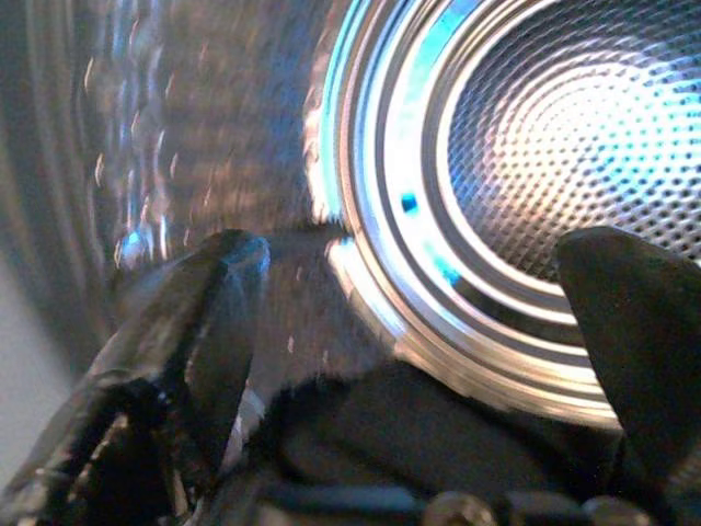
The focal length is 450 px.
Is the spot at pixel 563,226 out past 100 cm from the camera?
No.
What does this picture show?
It shows the inside of a shiny metal washer or dryer drum, with dark gripper fingers reaching in and some black fabric at the bottom.
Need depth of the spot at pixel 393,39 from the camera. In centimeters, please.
48.7 cm.
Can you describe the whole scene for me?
The view looks into a shiny metal drum, like that of a washer or dryer, whose back has bright concentric rings around a dimpled or perforated center. Two dark gripper fingers reach in from the left and right, and what looks like black cloth lies below them. The image is somewhat blurry, with bright bluish and warm reflections on the metal.
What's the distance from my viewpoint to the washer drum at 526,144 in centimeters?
48.7 cm.
